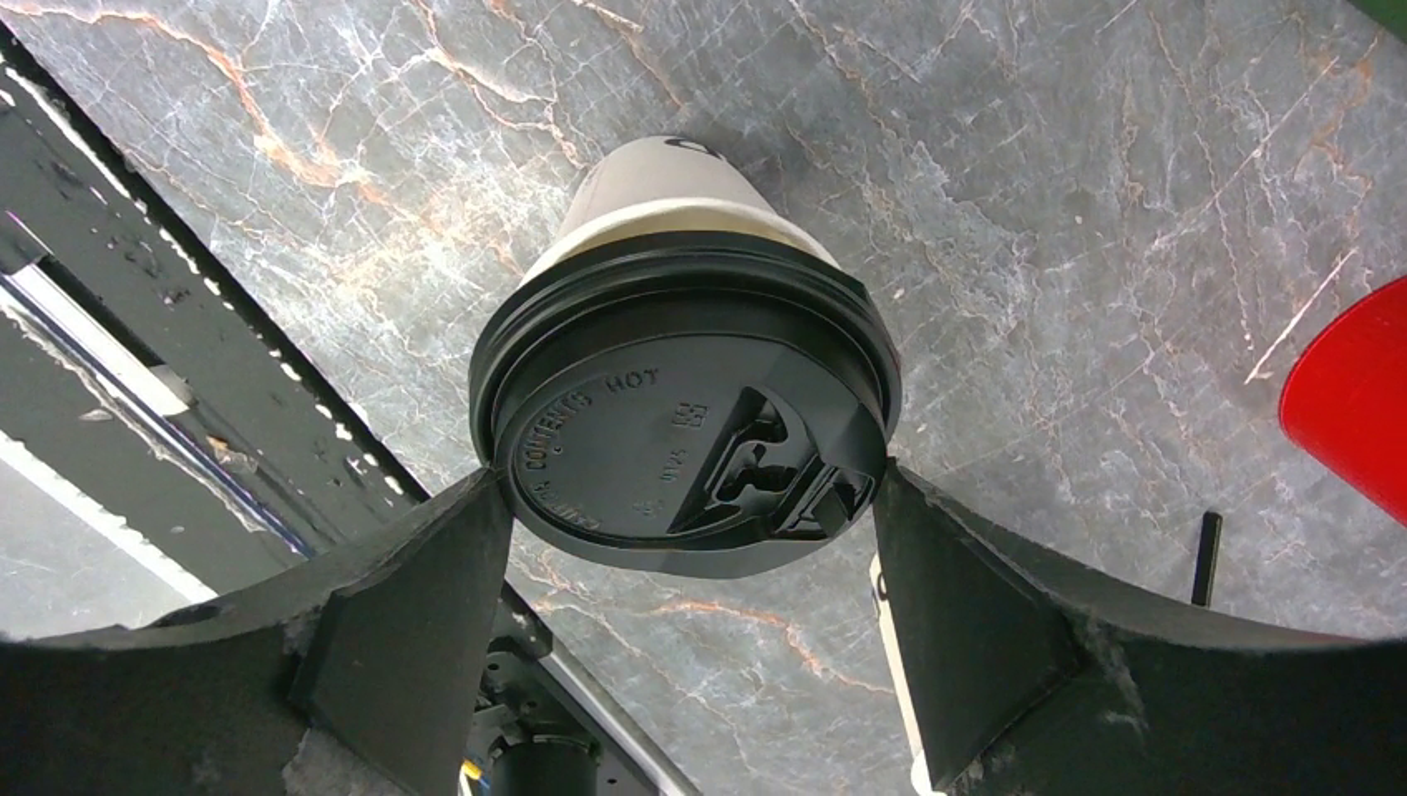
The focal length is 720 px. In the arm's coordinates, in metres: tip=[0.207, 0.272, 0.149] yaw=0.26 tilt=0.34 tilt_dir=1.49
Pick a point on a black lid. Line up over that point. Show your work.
Black lid: pixel (686, 365)
Where the gripper would land: (692, 481)
Offset right in the image ≈ -0.002 m
Offset up in the image ≈ 0.033 m
Image right, in the arm's axes = (cos(yaw), sin(yaw)) = (cos(0.26), sin(0.26)) = (0.966, 0.257)
Image up, in the arm's axes = (-sin(yaw), cos(yaw)) = (-0.257, 0.966)
Move = offset right * image right + offset up * image up = -0.002 * (0.966, 0.257) + 0.033 * (-0.257, 0.966) = (-0.010, 0.031) m
New position = tip + move = (0.207, 0.272) + (-0.010, 0.031) = (0.197, 0.303) m
Length of the move = sqrt((-0.010)^2 + 0.031^2) = 0.033 m
Already lined up (within 0.02 m)? 0.033 >= 0.02, so no
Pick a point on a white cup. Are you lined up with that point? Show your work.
White cup: pixel (661, 191)
Where the gripper would land: (692, 481)
Offset right in the image ≈ -0.002 m
Offset up in the image ≈ 0.047 m
Image right, in the arm's axes = (cos(yaw), sin(yaw)) = (cos(0.26), sin(0.26)) = (0.966, 0.257)
Image up, in the arm's axes = (-sin(yaw), cos(yaw)) = (-0.257, 0.966)
Move = offset right * image right + offset up * image up = -0.002 * (0.966, 0.257) + 0.047 * (-0.257, 0.966) = (-0.014, 0.045) m
New position = tip + move = (0.207, 0.272) + (-0.014, 0.045) = (0.193, 0.317) m
Length of the move = sqrt((-0.014)^2 + 0.045^2) = 0.047 m
Lined up (within 0.02 m)? 0.047 >= 0.02, so no
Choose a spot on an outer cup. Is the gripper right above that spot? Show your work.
Outer cup: pixel (1346, 385)
Where the gripper would land: (692, 481)
Offset right in the image ≈ 0.301 m
Offset up in the image ≈ -0.069 m, ignoring height (the point only appears above the landing spot because of the viewpoint)
Image right, in the arm's axes = (cos(yaw), sin(yaw)) = (cos(0.26), sin(0.26)) = (0.966, 0.257)
Image up, in the arm's axes = (-sin(yaw), cos(yaw)) = (-0.257, 0.966)
Move = offset right * image right + offset up * image up = 0.301 * (0.966, 0.257) + (-0.069) * (-0.257, 0.966) = (0.308, 0.011) m
New position = tip + move = (0.207, 0.272) + (0.308, 0.011) = (0.515, 0.283) m
Length of the move = sqrt(0.308^2 + 0.011^2) = 0.308 m
Lined up (within 0.02 m)? 0.308 >= 0.02, so no
